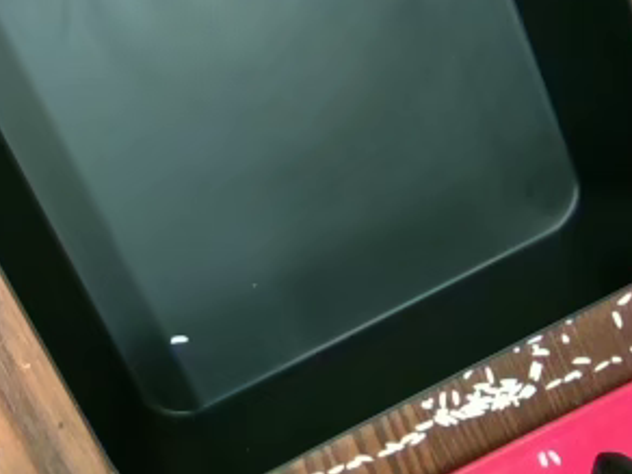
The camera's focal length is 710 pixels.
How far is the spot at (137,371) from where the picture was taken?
227 millimetres
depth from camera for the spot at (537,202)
249 millimetres
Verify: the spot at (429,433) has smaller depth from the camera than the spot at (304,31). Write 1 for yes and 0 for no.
0
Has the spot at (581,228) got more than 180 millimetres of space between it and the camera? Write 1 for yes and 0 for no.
1
